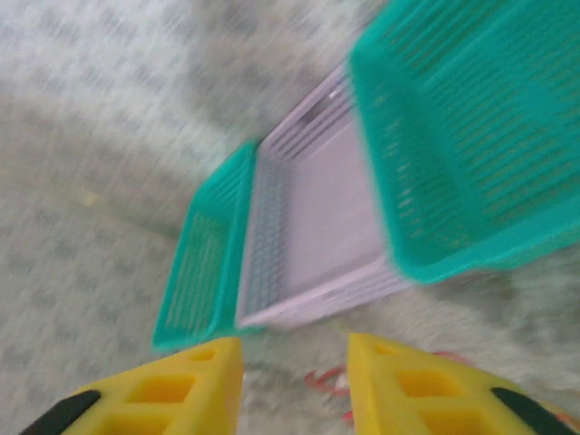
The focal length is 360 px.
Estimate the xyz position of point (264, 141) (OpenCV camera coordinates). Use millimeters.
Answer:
(-48, -135, 629)

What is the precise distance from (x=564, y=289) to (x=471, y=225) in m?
0.093

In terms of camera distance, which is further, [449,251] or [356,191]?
[356,191]

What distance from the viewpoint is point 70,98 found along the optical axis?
1.979 feet

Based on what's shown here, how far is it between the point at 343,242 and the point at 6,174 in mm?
767

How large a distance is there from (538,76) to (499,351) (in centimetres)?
25.9

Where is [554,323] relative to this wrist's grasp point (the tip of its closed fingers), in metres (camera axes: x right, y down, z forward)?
(0.190, 0.042, 0.162)

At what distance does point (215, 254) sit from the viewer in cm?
76.1

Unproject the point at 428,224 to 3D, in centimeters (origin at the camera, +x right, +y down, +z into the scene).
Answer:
(11.5, 0.5, 29.8)

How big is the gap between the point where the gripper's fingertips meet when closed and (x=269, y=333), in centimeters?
47.1

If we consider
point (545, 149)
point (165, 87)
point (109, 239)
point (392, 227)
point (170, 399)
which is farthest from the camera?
point (109, 239)

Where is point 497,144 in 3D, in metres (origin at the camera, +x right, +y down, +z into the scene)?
(0.203, -0.072, 0.346)

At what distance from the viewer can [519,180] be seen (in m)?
0.312

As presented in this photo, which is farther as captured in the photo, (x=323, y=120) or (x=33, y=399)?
(x=33, y=399)

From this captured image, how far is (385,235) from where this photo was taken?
0.279m

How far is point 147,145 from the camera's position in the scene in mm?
690

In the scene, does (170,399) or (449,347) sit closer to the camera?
(170,399)

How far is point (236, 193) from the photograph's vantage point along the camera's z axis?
74.8 centimetres

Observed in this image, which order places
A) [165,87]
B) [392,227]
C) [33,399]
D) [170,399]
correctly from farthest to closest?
[33,399] > [165,87] > [392,227] > [170,399]

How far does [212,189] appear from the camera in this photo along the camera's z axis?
2.473ft

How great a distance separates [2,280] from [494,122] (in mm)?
887

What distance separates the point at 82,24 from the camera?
1.613ft

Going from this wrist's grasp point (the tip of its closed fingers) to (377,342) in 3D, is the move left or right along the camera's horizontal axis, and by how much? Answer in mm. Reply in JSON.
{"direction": "right", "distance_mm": 20}

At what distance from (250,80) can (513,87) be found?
0.358m

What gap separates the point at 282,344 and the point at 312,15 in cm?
45.0

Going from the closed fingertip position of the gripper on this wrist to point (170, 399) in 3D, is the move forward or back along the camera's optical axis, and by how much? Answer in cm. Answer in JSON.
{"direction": "back", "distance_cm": 2.0}

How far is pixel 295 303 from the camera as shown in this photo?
0.379m
